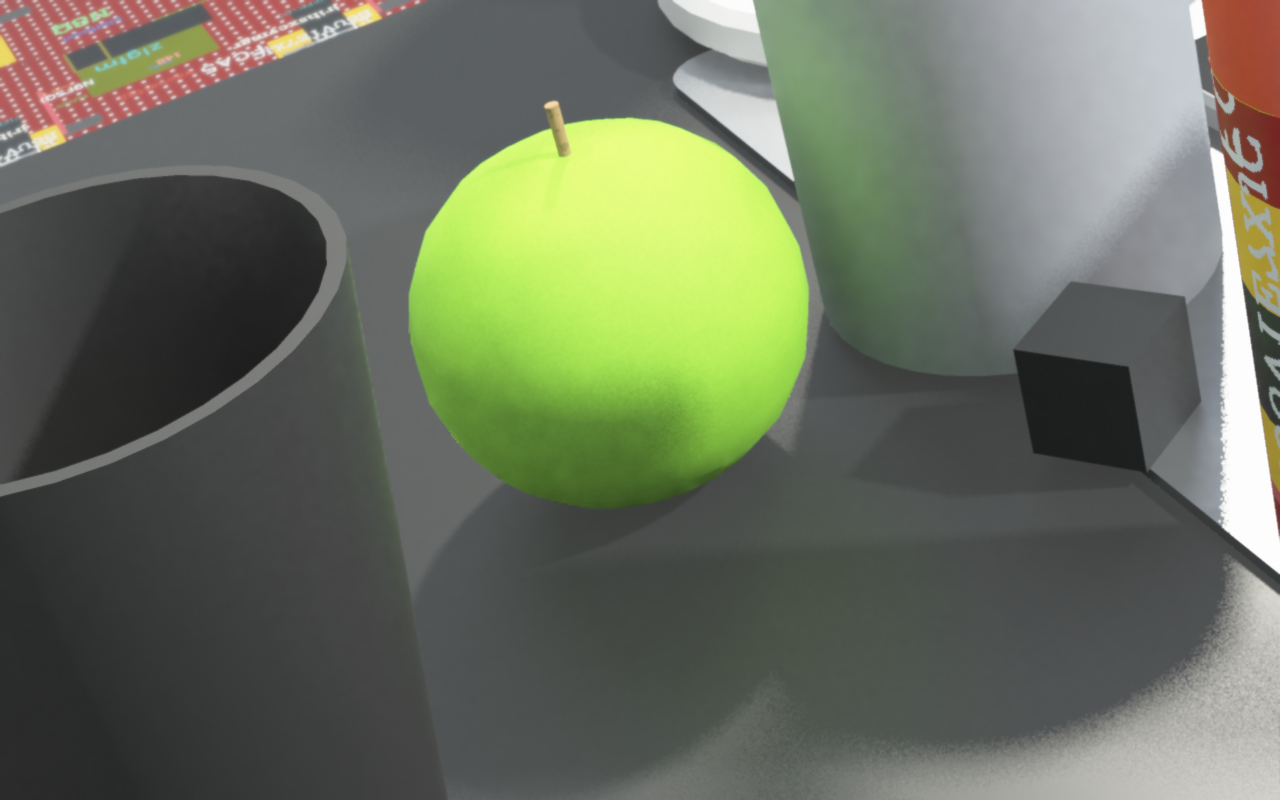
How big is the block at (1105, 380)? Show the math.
Actual span ≈ 3.2 cm
Opposite edges: (1095, 463), (1118, 287)
Span in the image = √((1118 - 1095)² + (463 - 287)²) = 177 px
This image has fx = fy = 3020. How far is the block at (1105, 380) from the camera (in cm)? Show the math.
Distance = focal length × actual span / span in the image = 3020 × 3.2 / 177 = 54.6 cm
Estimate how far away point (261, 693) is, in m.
0.441
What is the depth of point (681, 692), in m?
0.520
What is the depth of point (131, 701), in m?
0.434
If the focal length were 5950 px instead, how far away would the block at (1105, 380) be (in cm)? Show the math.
Distance = focal length × actual span / span in the image = 5950 × 3.2 / 177 = 107.6 cm
